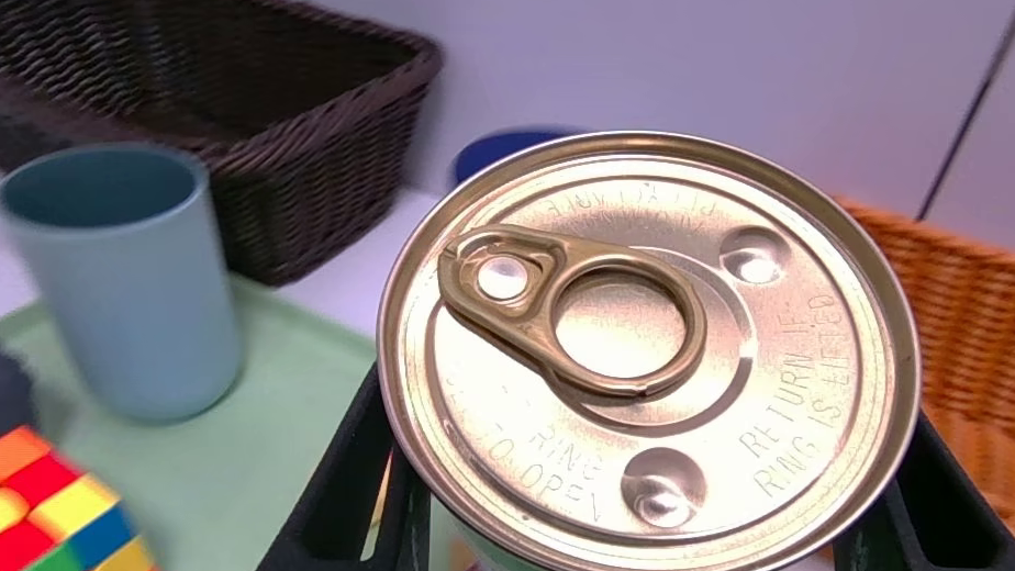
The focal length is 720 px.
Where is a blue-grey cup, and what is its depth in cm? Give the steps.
Pixel: (104, 206)
Opposite edges: (92, 145), (148, 421)
Span in pixels = √((148 - 92)² + (421 - 145)²) = 282 px
Real span ≈ 11.8 cm
Depth = focal length × real span / span in pixels = 720 × 11.8 / 282 = 30.1 cm
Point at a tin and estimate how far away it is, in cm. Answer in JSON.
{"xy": [651, 371], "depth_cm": 9.8}
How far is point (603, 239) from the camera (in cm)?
11.2
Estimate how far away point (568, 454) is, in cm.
9.2
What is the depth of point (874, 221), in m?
0.360
